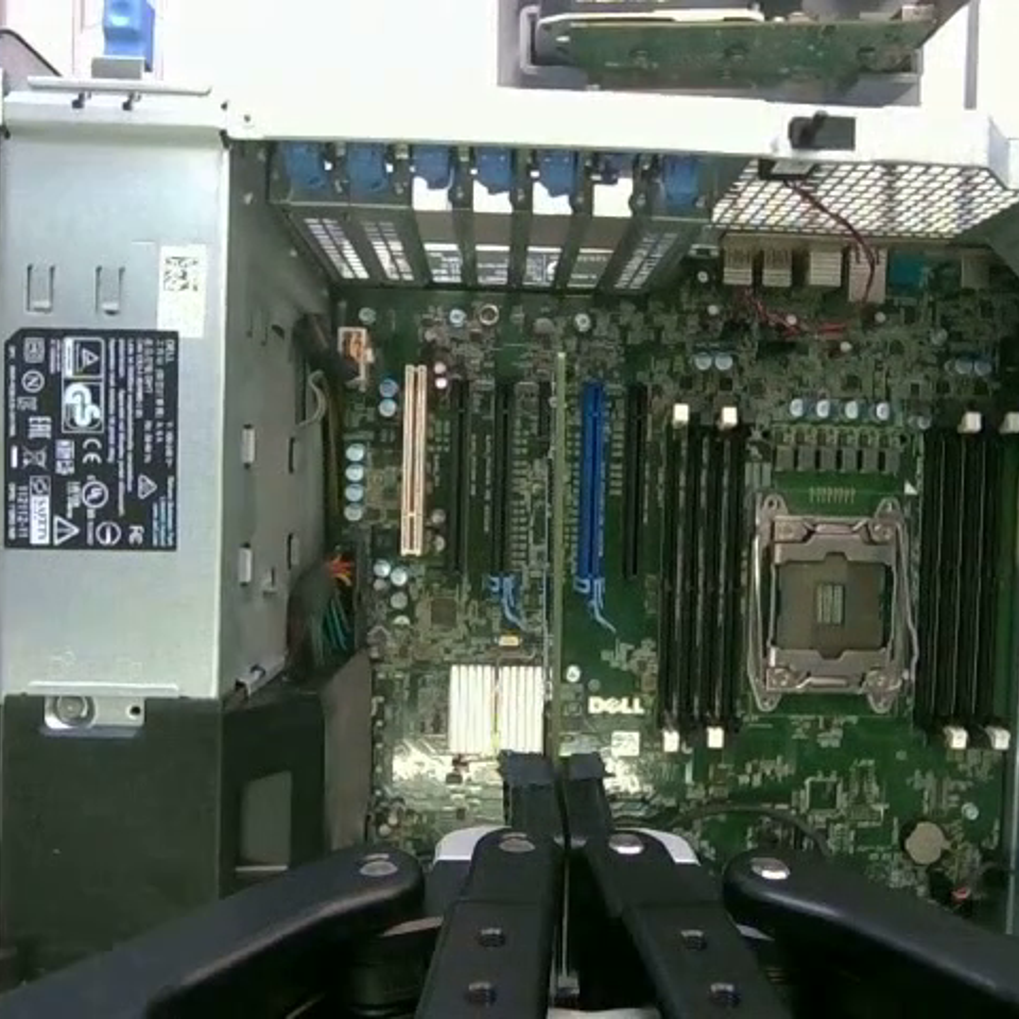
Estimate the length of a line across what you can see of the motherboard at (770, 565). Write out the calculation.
Actual size ~ 31.0 cm
Edge pixels: (347, 551), (1005, 573)
Size in the image = sqrt((1005 - 347)**2 + (573 - 551)**2) = 658 px
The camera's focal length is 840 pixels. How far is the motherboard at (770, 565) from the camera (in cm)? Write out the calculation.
Depth = focal length * actual size / size in the image = 840 * 31.0 / 658 = 39.6 cm
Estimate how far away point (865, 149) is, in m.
0.243
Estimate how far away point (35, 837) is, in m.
0.243
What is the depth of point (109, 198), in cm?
24.0
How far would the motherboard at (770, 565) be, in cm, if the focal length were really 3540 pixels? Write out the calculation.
Depth = focal length * actual size / size in the image = 3540 * 31.0 / 658 = 166.8 cm
